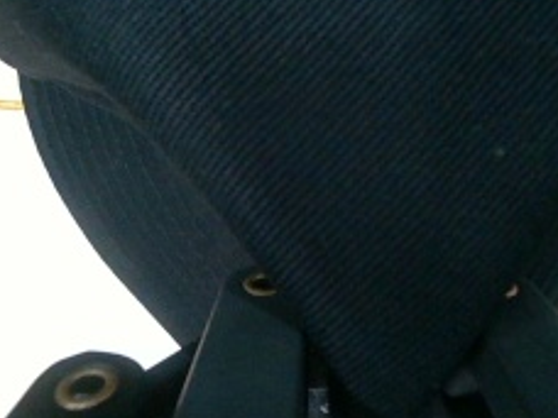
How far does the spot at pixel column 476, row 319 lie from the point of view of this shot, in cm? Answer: 7.2 centimeters
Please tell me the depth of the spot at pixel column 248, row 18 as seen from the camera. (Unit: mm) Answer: 71 millimeters
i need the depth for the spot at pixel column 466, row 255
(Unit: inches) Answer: 2.8 inches
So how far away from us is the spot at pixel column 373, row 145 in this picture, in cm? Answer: 7.1 centimeters
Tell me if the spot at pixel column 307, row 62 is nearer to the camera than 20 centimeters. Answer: yep
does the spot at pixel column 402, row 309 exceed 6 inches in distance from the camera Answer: nope
